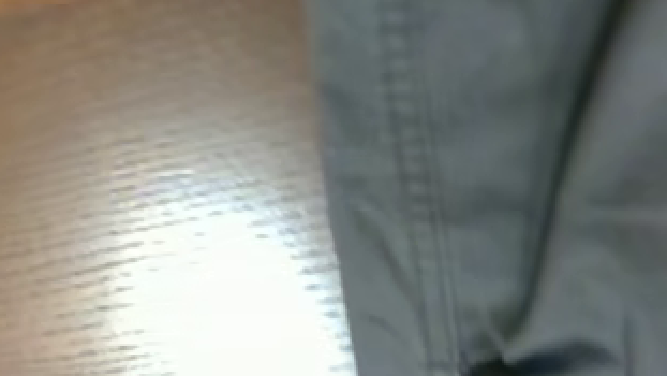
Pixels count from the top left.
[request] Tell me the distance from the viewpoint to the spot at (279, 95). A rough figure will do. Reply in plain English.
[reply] It's roughly 209 millimeters from the lens.
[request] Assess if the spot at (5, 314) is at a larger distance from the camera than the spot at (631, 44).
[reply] Yes.
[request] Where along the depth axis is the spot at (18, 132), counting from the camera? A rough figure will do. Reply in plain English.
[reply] Around 212 millimeters.
